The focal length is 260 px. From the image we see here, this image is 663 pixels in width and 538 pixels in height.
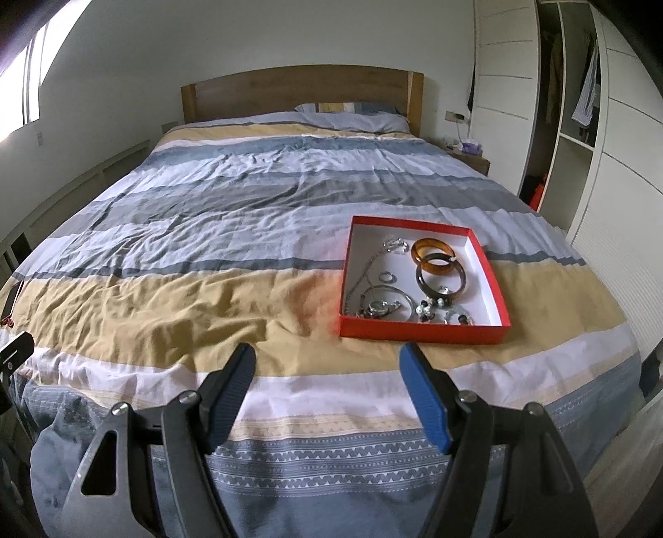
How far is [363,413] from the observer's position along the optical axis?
19.7cm

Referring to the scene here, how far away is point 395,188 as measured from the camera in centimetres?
59.2

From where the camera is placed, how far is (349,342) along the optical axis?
0.27 m

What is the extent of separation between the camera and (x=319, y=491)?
5.66 inches

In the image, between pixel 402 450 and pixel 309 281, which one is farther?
pixel 309 281

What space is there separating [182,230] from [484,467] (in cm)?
54.3

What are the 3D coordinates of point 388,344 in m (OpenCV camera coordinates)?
(0.066, 0.072, 0.266)

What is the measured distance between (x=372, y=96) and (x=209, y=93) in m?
1.24

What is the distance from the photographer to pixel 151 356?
224 millimetres

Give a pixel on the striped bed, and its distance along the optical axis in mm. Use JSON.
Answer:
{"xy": [248, 232], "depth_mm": 437}

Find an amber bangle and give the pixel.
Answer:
[433,250]

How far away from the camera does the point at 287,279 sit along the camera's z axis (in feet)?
1.11

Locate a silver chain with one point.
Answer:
(365, 273)

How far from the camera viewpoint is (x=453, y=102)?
1.53 m

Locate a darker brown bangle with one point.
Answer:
[441, 277]

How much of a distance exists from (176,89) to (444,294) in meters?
2.32

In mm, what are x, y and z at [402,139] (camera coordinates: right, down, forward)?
(415, -772, 1217)

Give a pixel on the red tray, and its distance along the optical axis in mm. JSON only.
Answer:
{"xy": [495, 286], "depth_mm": 285}

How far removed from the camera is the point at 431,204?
0.52m

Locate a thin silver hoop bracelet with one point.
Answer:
(388, 300)

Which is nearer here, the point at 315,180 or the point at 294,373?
the point at 294,373

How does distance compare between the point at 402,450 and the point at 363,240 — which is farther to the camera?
the point at 363,240

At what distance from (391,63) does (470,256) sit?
1852 millimetres
